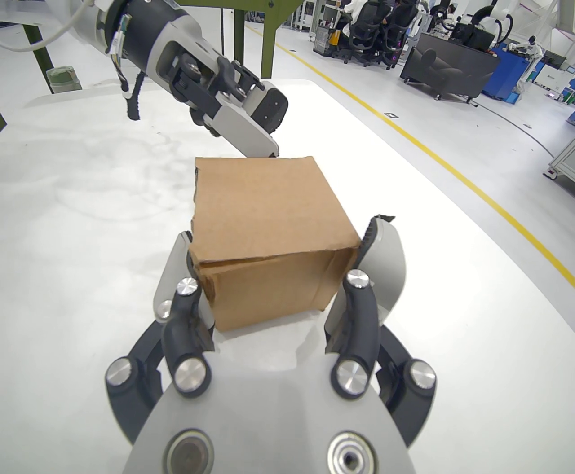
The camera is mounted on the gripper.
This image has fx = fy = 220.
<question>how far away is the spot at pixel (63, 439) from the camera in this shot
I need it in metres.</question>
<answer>0.105 metres</answer>
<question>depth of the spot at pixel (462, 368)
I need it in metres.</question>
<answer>0.142 metres</answer>
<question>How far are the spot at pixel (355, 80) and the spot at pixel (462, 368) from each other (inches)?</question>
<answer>138.5 inches</answer>
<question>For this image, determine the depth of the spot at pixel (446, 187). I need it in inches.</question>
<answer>55.0 inches</answer>
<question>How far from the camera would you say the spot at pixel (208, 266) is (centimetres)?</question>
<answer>9.1 centimetres</answer>
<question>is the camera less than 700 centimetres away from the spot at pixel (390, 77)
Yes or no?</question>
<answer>yes</answer>
